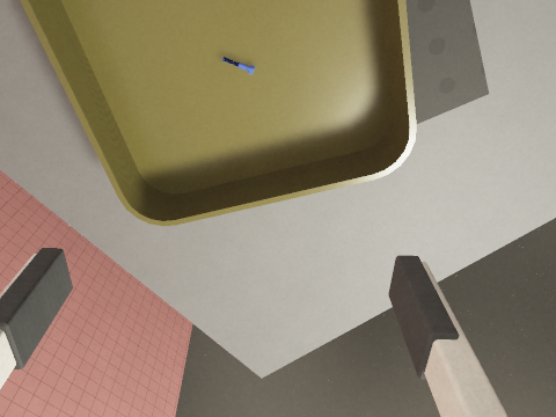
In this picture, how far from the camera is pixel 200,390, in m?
1.701 metres
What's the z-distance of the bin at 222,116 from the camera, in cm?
45.4 centimetres
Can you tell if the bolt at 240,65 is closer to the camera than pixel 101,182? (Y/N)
Y
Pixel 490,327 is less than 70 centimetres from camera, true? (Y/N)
N
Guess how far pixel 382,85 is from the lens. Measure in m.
0.443 metres
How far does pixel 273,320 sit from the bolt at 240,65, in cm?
35.9 centimetres
